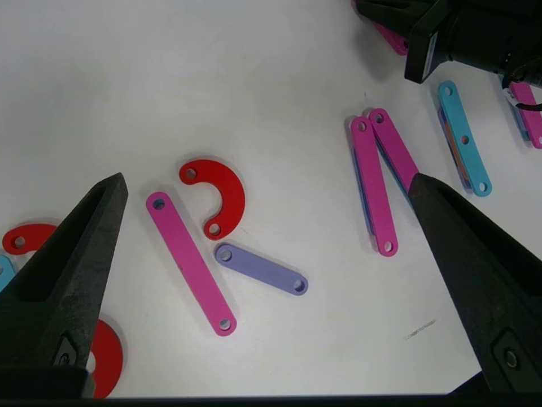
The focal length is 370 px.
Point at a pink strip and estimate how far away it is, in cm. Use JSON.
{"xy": [159, 205], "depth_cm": 29.5}
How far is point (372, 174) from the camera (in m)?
0.329
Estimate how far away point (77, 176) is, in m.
0.285
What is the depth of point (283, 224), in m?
0.322
